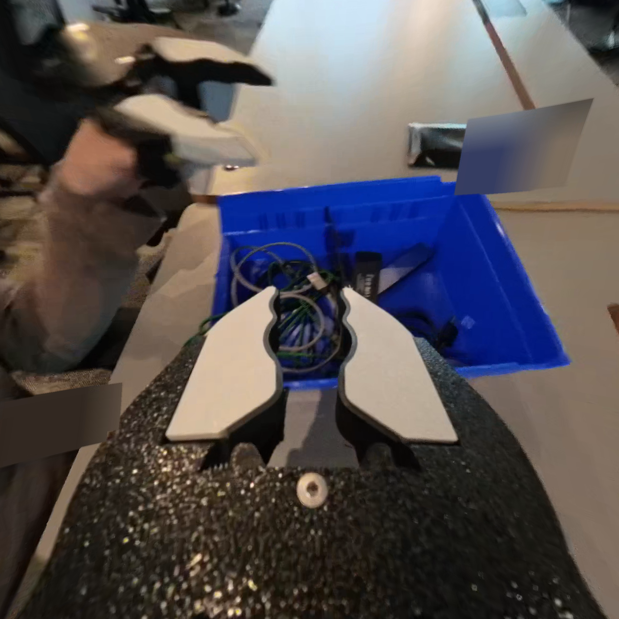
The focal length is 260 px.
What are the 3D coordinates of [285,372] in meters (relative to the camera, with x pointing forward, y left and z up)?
(0.289, 0.027, -0.071)

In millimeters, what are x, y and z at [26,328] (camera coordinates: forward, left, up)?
(292, 318, -22)

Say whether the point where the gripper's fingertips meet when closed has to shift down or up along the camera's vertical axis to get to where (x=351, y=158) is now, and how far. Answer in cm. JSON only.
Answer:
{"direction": "up", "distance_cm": 25.1}

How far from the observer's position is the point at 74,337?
31.3cm

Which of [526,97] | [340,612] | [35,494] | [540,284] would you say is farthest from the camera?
[526,97]

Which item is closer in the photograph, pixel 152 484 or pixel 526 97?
pixel 152 484

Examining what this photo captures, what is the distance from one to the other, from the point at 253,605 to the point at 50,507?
1.303 ft

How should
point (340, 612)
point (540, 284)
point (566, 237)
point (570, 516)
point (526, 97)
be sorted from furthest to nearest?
point (526, 97) > point (566, 237) > point (540, 284) > point (570, 516) > point (340, 612)

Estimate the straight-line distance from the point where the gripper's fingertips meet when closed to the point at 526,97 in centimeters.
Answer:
67.4

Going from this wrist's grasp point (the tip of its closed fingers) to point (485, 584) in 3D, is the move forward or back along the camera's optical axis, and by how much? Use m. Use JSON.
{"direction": "back", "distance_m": 0.104}

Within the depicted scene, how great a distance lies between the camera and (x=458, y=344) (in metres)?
0.298

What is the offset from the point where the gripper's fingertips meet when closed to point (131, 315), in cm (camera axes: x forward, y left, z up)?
(24.2, 26.5, -1.8)

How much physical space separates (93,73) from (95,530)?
0.847ft

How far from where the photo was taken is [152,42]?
7.80 inches

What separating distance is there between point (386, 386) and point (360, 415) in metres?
0.013

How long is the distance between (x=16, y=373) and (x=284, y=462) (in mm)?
345

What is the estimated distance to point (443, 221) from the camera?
32.8 centimetres

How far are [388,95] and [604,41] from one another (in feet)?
9.780

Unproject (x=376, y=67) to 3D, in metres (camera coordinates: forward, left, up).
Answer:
(0.587, -0.152, 0.547)

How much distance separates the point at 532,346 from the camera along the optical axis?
211 mm

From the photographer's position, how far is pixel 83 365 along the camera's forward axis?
1.161 feet

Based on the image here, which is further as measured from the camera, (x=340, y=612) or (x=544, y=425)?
(x=544, y=425)

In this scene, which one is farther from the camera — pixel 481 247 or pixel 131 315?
pixel 131 315

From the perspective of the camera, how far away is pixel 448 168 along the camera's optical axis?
16.53 inches

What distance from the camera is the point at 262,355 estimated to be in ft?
0.281

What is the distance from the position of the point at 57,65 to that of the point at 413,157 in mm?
425

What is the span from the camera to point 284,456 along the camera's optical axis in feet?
0.855
